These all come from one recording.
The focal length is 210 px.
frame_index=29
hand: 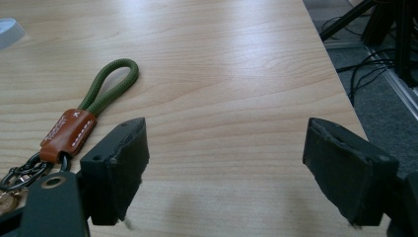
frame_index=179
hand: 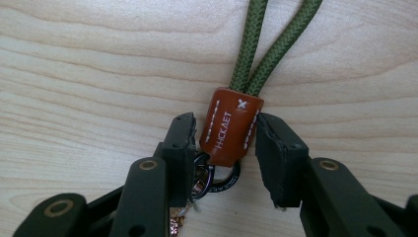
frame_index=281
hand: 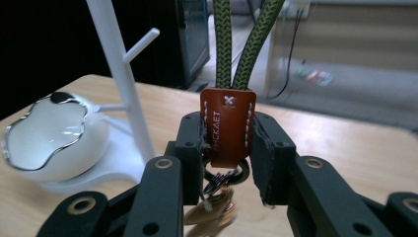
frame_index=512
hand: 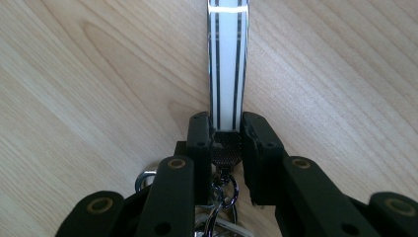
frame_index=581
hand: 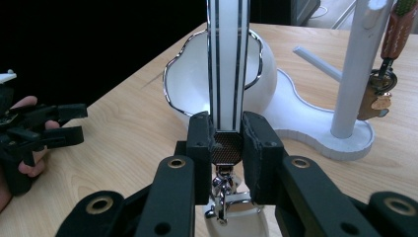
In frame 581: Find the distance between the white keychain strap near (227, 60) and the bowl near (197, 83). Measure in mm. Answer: Approximately 221 millimetres.
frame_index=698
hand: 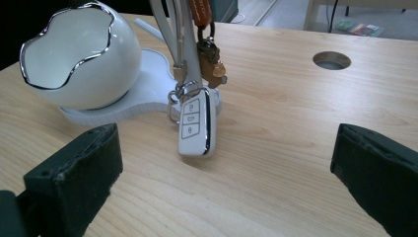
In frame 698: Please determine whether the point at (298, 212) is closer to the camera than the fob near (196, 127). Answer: yes
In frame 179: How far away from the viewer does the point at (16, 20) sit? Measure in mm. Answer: It's roughly 106 millimetres from the lens.
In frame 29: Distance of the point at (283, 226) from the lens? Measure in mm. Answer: About 102 millimetres.
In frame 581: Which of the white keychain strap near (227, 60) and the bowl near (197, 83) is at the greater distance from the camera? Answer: I think the bowl.
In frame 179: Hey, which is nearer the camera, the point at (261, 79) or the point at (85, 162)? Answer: The point at (261, 79) is closest.
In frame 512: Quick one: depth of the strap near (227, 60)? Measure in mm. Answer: That's 81 millimetres.
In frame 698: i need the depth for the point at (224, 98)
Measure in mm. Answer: Roughly 274 millimetres.
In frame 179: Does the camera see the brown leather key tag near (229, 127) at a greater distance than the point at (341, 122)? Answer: no
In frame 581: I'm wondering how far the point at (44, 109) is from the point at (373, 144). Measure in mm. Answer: Looks like 432 millimetres.
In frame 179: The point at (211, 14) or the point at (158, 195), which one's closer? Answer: Pretty sure it's the point at (158, 195).
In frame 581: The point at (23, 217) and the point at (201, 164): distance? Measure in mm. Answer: Roughly 330 millimetres in a straight line.
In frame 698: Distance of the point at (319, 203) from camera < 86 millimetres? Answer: no
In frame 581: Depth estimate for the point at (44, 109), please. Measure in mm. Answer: It's about 320 millimetres away.
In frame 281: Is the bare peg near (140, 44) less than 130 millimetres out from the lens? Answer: no
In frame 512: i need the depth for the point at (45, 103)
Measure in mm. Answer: Approximately 111 millimetres.
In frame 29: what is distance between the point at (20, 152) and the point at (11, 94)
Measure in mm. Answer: approx 84 millimetres
